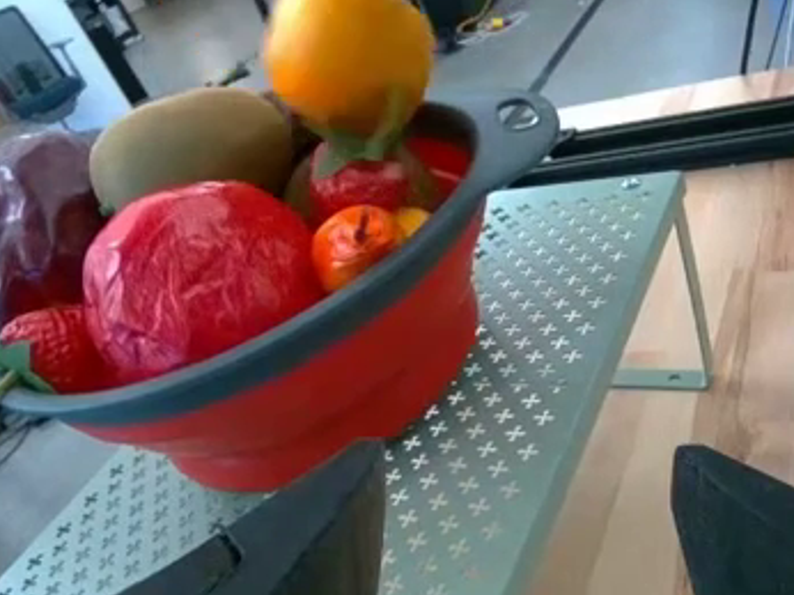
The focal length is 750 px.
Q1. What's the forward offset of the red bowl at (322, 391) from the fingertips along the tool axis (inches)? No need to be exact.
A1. ~4 in

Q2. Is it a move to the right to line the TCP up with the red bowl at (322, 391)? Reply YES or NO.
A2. NO

